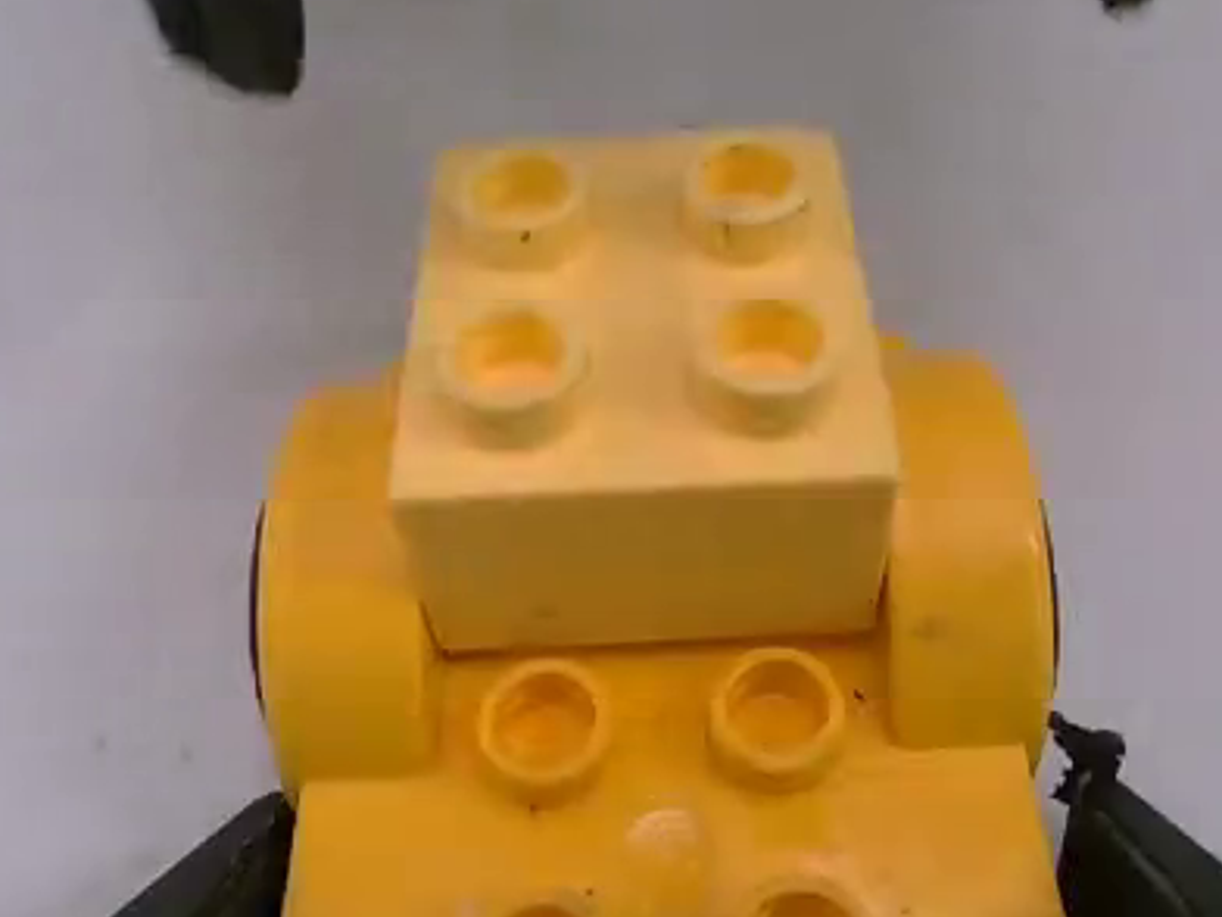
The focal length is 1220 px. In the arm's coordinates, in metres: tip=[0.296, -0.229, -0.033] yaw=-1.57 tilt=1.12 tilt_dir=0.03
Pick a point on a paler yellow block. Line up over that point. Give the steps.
Paler yellow block: pixel (643, 556)
Going straight down, the gripper lands at: (687, 853)
Offset right in the picture ≈ 0.000 m
Offset up in the picture ≈ 0.010 m
Picture right, in the arm's axes = (cos(yaw), sin(yaw)) = (cos(-1.57), sin(-1.57)) = (0.001, -1.000)
Picture up, in the arm's axes = (-sin(yaw), cos(yaw)) = (1.000, 0.001)
Move = offset right × picture right + offset up × picture up = 0.000 × (0.001, -1.000) + 0.010 × (1.000, 0.001) = (0.010, 0.000) m
Goal = tip + move = (0.296, -0.229) + (0.010, 0.000) = (0.306, -0.229) m
Length of the move = √(0.010² + 0.000²) = 0.010 m
Already lined up (within 0.02 m)? 0.010 < 0.02, so yes
